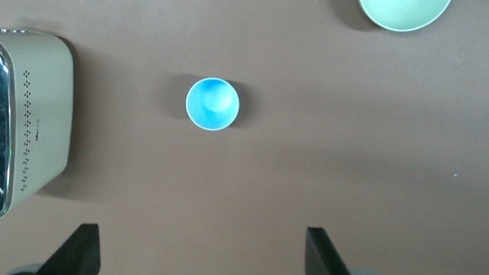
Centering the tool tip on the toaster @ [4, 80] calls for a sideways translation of 253 mm to the left.
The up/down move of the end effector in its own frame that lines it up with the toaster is 80 mm up.
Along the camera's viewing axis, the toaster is 414 mm out.
